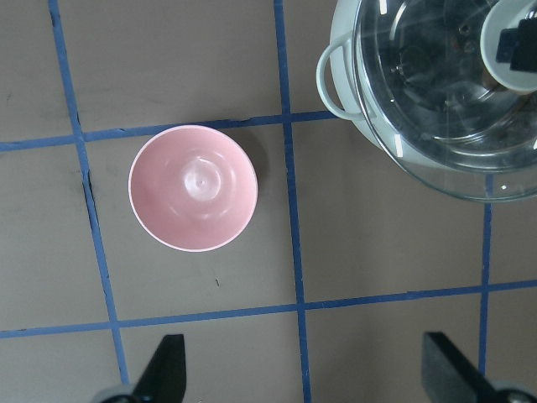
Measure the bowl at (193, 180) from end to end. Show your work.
Real span ≈ 13.3 cm
Opposite edges: (128, 188), (257, 188)
Apparent span = 257 - 128 = 129 px
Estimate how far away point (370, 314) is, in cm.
50.3
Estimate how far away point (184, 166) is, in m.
0.445
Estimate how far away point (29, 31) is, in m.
0.418
